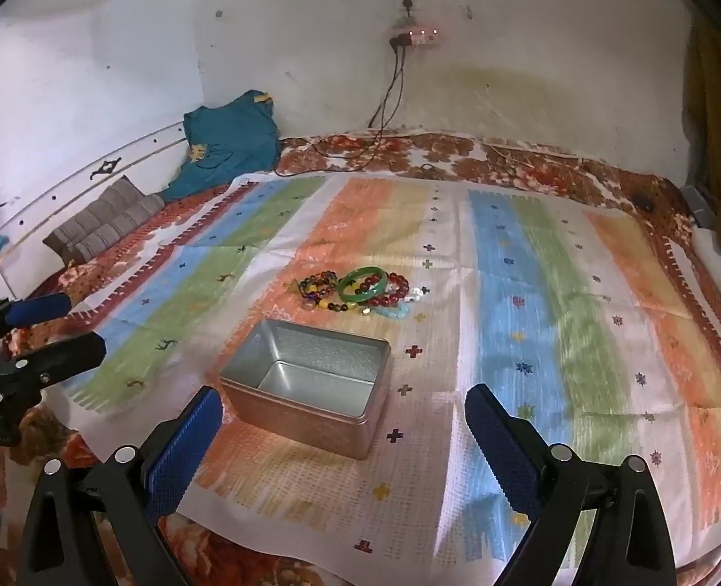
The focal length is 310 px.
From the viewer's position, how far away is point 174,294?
18.21 inches

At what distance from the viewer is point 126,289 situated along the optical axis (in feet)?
1.601

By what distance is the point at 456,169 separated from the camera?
836 mm

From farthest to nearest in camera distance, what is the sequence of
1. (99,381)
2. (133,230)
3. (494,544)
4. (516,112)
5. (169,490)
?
(516,112), (133,230), (99,381), (494,544), (169,490)

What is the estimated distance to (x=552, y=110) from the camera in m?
0.775

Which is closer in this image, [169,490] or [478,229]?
[169,490]

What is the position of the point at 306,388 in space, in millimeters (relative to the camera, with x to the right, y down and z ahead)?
(-57, 103, 316)

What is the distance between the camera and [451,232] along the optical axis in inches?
21.96

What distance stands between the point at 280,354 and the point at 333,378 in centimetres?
6.8

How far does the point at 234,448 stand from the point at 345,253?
0.360 meters

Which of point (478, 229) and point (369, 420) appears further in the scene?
point (478, 229)

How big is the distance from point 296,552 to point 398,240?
0.489 meters

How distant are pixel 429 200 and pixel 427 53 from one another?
63.5 cm

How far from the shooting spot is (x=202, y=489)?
0.206 meters

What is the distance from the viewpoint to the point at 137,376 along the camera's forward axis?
0.319 m

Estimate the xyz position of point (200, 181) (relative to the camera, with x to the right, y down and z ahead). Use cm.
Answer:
(-53.0, -38.0, 88.5)

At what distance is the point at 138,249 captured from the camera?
0.622 m

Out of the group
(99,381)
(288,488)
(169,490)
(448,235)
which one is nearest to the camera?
(169,490)

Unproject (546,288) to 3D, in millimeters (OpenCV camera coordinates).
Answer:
(295, -11, 422)

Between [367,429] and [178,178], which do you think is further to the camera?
[178,178]

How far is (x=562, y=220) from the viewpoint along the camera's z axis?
61.4 centimetres

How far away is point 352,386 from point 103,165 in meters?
1.134

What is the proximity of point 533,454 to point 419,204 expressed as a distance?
655mm
